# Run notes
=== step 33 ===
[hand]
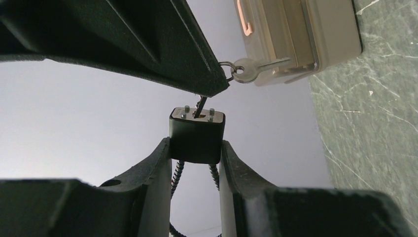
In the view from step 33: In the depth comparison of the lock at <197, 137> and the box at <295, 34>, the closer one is the lock.
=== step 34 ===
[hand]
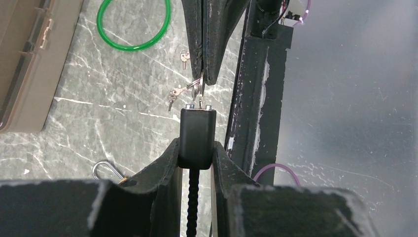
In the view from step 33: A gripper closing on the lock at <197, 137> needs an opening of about 1.3 inches.
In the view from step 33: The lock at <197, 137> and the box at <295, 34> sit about 17.6 inches from each other.
